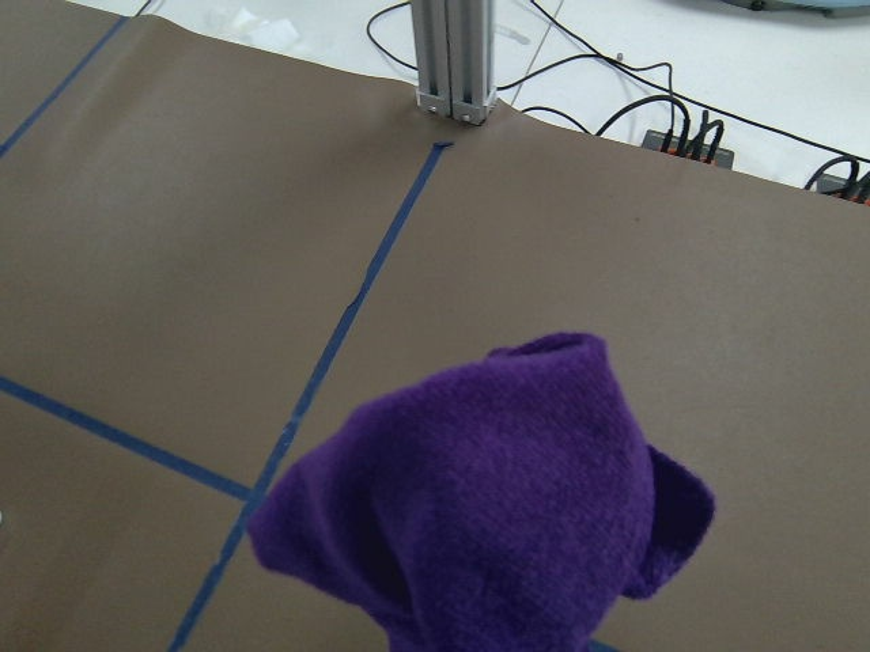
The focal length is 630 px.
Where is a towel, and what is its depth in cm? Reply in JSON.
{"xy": [518, 469], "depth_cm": 11.9}
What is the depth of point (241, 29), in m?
0.82
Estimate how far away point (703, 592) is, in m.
0.39
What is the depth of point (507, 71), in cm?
75.2
